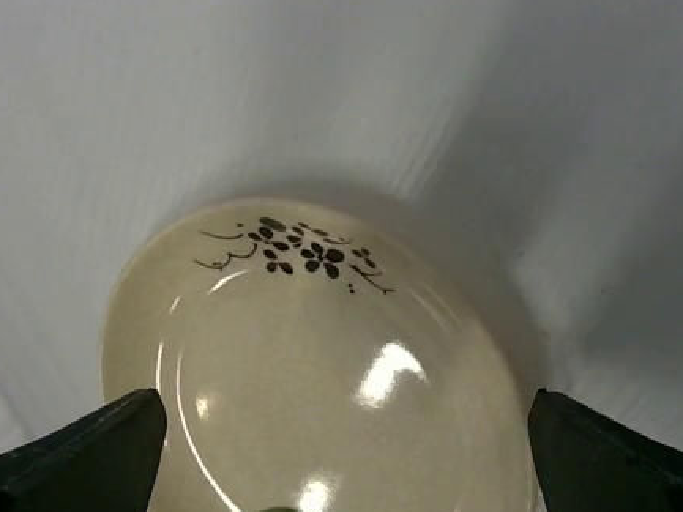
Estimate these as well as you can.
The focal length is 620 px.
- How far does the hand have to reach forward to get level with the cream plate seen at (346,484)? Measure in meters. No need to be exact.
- 0.01 meters
